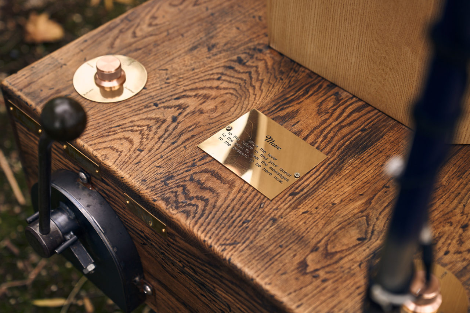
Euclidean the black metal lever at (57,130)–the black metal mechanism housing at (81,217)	20.5 centimetres.
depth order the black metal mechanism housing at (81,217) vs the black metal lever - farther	The black metal mechanism housing.
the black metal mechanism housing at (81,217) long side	25.5 centimetres.
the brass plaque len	11.9 centimetres.
